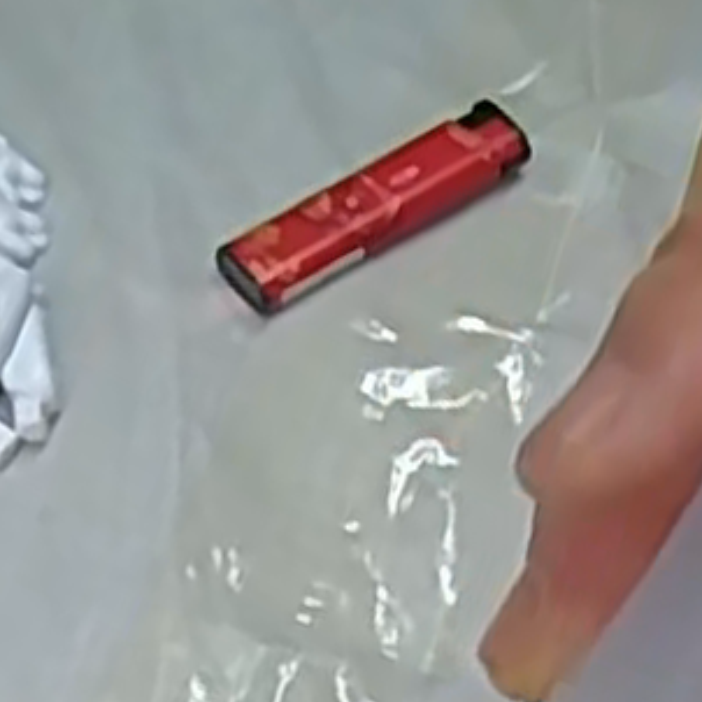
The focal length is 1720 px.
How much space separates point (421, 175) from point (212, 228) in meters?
0.05

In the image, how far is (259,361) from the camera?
35.3cm

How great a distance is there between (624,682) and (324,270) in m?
0.20

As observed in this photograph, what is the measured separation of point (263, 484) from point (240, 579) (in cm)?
2.2

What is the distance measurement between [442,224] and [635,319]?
22.2 centimetres

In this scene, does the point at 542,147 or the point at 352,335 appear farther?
the point at 542,147

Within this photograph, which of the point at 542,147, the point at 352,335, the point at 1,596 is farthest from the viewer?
the point at 542,147

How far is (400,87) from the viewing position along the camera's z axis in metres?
0.40

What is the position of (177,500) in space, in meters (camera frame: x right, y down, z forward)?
(-0.033, 0.029, 0.332)

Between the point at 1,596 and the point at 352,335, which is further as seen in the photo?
the point at 352,335

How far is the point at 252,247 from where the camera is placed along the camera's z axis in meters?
0.36

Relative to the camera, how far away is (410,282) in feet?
1.21

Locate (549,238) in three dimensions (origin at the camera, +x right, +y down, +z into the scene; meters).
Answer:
(0.044, -0.025, 0.382)

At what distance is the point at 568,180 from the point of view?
1.289 feet

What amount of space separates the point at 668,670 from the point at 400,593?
6.33 inches

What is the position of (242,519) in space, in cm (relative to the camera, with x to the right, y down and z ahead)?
(-2.1, 3.2, 33.1)

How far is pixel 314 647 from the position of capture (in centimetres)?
31.6

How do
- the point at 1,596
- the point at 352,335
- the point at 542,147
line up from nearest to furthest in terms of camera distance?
the point at 1,596
the point at 352,335
the point at 542,147

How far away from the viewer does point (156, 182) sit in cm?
38.8

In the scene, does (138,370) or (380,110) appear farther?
(380,110)

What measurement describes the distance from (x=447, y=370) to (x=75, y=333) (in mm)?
78

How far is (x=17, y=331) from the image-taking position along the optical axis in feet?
1.11

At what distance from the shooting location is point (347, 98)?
0.40m
